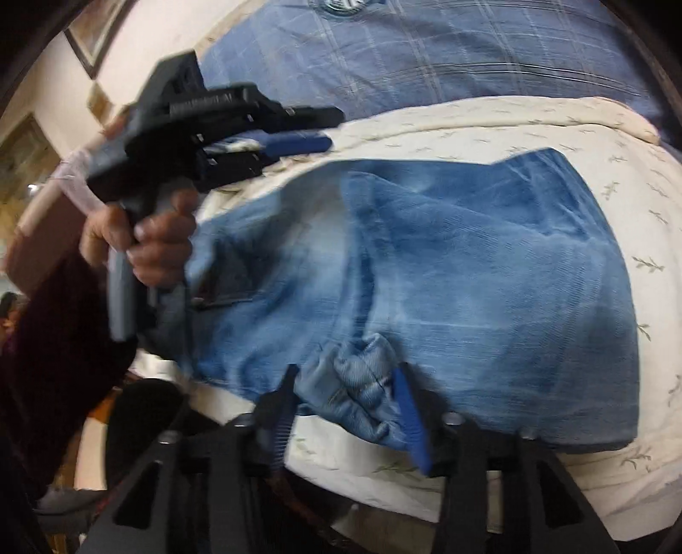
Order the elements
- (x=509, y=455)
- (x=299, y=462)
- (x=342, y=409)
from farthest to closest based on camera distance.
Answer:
1. (x=299, y=462)
2. (x=342, y=409)
3. (x=509, y=455)

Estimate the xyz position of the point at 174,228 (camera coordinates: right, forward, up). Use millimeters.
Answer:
(-104, 132, 44)

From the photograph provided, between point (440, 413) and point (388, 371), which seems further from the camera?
point (388, 371)

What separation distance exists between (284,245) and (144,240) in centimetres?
10.8

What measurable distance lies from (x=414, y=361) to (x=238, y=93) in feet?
0.581

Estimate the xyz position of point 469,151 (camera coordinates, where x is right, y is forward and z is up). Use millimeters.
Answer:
(121, 204, 145)

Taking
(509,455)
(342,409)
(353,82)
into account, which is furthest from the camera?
(353,82)

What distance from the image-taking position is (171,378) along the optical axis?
0.785ft

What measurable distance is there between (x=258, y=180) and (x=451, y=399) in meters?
0.489

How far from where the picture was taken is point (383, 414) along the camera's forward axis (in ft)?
0.357

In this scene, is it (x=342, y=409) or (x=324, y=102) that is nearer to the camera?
(x=342, y=409)

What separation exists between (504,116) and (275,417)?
360 mm

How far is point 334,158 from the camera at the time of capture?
13.87 inches

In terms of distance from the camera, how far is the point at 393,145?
0.283 m

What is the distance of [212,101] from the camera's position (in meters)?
0.102

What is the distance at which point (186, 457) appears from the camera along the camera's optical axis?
0.190 ft

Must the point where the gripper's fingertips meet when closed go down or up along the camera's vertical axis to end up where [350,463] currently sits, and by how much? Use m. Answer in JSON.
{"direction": "down", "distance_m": 0.052}

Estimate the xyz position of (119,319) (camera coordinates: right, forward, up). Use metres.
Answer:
(-0.144, 0.121, -0.012)

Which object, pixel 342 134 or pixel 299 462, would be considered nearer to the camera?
pixel 299 462

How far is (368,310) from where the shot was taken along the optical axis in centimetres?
13.9

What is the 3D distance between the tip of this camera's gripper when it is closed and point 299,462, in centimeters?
6.9

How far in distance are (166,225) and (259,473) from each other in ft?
0.464

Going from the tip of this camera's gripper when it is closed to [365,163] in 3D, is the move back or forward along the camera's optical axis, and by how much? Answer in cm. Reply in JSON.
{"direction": "forward", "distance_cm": 7.1}

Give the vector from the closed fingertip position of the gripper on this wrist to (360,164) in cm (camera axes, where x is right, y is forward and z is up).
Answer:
(1.2, 7.4, 15.2)

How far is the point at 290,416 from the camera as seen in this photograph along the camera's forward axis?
0.295 ft

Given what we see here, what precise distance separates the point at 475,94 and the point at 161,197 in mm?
442

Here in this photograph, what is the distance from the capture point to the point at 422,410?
80 millimetres
